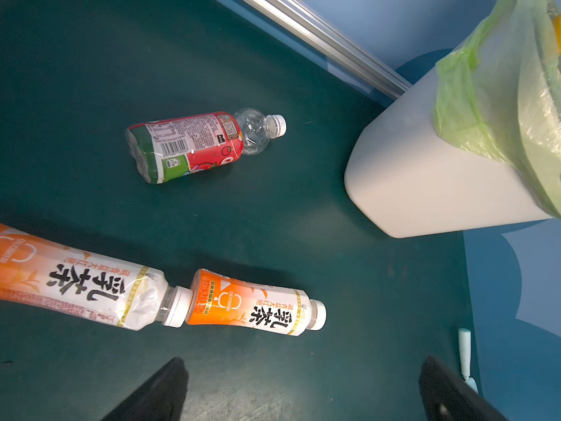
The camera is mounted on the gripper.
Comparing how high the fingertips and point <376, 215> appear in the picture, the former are lower.
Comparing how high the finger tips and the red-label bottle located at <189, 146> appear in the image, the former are lower.
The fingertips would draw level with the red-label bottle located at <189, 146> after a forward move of 0.220 metres.
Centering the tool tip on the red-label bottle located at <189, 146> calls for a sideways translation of 0.127 metres left.
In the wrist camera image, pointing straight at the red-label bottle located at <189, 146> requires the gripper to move up.
